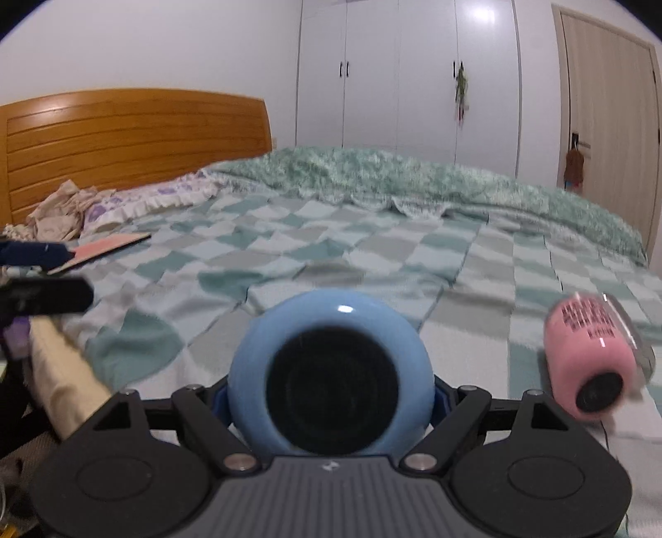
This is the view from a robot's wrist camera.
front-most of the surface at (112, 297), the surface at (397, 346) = The surface at (397, 346)
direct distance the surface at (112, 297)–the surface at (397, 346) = 0.40 m
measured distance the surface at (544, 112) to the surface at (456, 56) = 0.71 m
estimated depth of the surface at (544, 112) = 1.42 m
